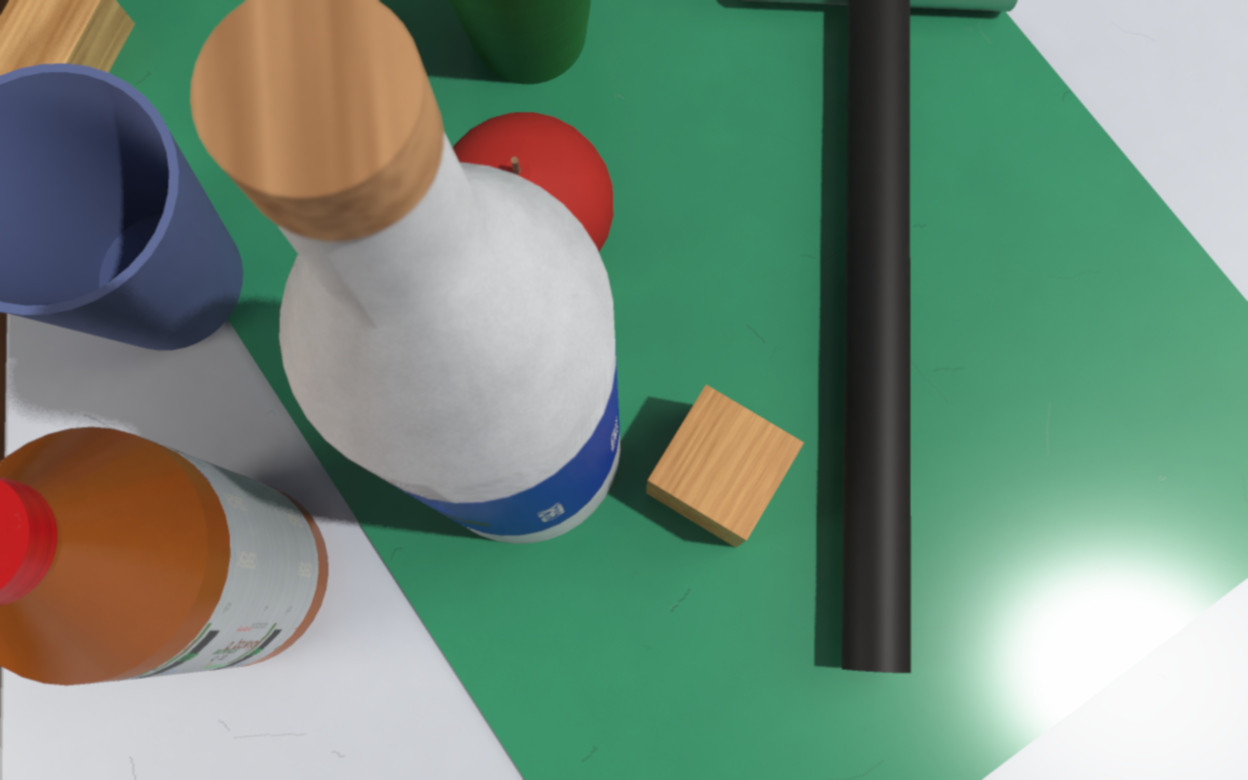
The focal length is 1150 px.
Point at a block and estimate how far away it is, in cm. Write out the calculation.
Location: (722, 467)
Edge pixels: (691, 519), (755, 413)
Size in the image = sqrt((755 - 691)^2 + (519 - 413)^2) = 124 px
True size: about 4.4 cm
Distance = focal length * true size / size in the image = 1150 * 4.4 / 124 = 40.8 cm
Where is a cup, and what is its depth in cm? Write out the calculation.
Location: (105, 214)
Edge pixels: (121, 79), (121, 341)
Size in the image = 341 - 79 = 262 px
True size: about 9.1 cm
Distance = focal length * true size / size in the image = 1150 * 9.1 / 262 = 39.9 cm
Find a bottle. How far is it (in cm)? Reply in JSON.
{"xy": [415, 273], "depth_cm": 18.3}
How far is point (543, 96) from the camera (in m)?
0.471
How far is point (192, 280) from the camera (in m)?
0.397
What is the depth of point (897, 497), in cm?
41.4
